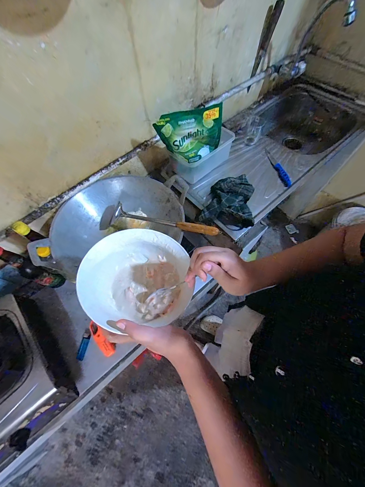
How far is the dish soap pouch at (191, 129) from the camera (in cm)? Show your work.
Edges: (152, 125), (222, 125)
True span across the view ≈ 22.2 cm
Apparent span = 222 - 152 = 70 px
Focal length ≈ 200 px
Distance from the camera = focal length · true span / apparent span = 200 · 22.2 / 70 = 63.4 cm
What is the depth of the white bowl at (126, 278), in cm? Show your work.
Edges: (76, 286), (193, 286)
True span across the view ≈ 21.0 cm
Apparent span = 193 - 76 = 117 px
Distance from the camera = focal length · true span / apparent span = 200 · 21.0 / 117 = 35.9 cm
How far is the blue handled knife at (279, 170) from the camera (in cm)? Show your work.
Edges: (265, 148), (289, 187)
True span across the view ≈ 18.3 cm
Apparent span = √((289 - 265)² + (187 - 148)²) = 46 px
Distance from the camera = focal length · true span / apparent span = 200 · 18.3 / 46 = 79.6 cm
